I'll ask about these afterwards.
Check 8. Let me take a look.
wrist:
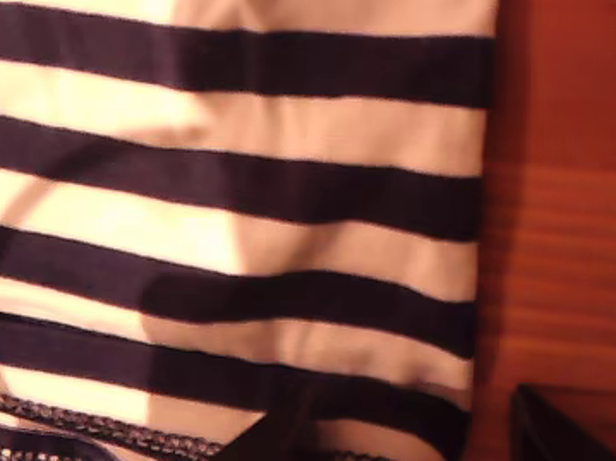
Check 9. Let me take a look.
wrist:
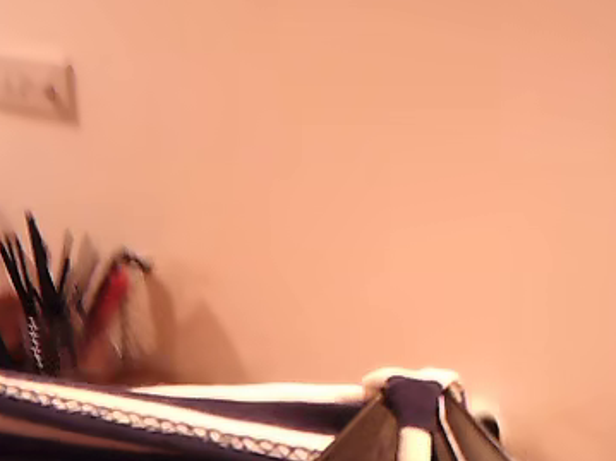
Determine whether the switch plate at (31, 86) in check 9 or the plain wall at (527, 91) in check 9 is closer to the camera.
The plain wall.
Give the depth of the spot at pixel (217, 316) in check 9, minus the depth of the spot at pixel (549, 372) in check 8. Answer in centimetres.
105.5 cm.
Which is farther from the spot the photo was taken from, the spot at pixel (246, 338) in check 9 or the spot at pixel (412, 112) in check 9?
The spot at pixel (246, 338) in check 9.
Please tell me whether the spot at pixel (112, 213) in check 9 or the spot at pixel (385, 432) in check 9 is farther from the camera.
The spot at pixel (112, 213) in check 9.
